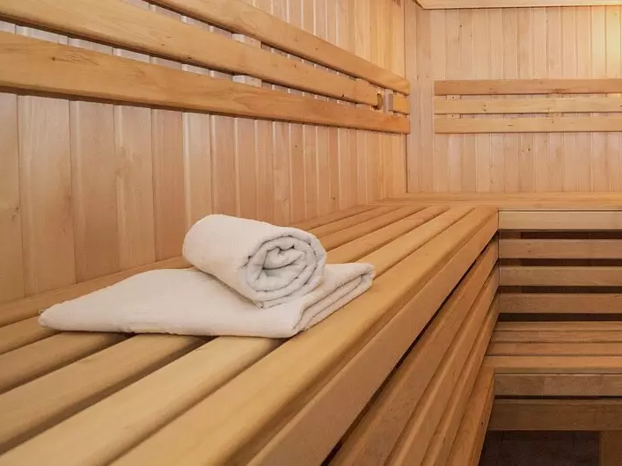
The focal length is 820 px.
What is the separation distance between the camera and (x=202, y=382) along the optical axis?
3.23ft

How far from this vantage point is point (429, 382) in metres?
2.01

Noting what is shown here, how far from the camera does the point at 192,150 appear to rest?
7.59 ft

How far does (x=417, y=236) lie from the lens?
2619mm

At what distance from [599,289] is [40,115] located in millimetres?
3163

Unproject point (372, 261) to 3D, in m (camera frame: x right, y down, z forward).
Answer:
(0.15, 0.07, 2.05)

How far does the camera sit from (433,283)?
1.92 metres

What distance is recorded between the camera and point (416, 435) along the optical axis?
1.71 m

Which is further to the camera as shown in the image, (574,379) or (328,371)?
(574,379)

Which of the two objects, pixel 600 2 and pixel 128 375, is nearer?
pixel 128 375

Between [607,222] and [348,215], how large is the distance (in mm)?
1149

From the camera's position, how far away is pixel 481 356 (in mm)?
2978

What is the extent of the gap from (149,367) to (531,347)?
8.23 feet

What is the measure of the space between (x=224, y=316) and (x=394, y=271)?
2.35ft

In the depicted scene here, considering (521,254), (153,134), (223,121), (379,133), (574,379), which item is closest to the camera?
(153,134)

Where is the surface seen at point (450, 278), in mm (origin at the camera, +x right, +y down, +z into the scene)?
(369, 119, 2170)

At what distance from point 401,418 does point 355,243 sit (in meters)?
0.88

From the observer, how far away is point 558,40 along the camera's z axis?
5.05 m

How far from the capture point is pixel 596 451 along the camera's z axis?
4.19 metres

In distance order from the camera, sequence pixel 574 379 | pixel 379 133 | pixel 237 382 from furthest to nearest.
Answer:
pixel 379 133 → pixel 574 379 → pixel 237 382

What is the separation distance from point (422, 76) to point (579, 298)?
2.00 metres

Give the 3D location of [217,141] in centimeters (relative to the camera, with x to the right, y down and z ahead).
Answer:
(-28, -28, 247)

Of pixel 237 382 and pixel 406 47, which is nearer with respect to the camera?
pixel 237 382
